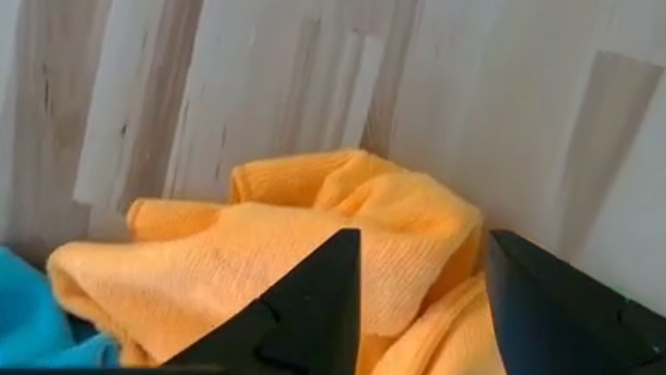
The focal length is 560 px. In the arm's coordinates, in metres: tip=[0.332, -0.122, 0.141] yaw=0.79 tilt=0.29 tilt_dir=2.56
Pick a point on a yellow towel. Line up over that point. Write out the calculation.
Yellow towel: pixel (160, 286)
Where the gripper would land: (425, 193)
Gap right in the image ≈ -0.110 m
Gap up in the image ≈ -0.041 m
Image right, in the arm's axes = (cos(yaw), sin(yaw)) = (cos(0.79), sin(0.79)) = (0.704, 0.710)
Image up, in the arm's axes = (-sin(yaw), cos(yaw)) = (-0.710, 0.704)
Move = gap right · image right + gap up · image up = -0.110 · (0.704, 0.710) + (-0.041) · (-0.710, 0.704) = (-0.048, -0.107) m
Target = tip + move = (0.332, -0.122) + (-0.048, -0.107) = (0.284, -0.229) m
Distance to move = √((-0.048)² + (-0.107)²) = 0.117 m
Lined up already (within 0.02 m)? 0.117 ≥ 0.02, so no
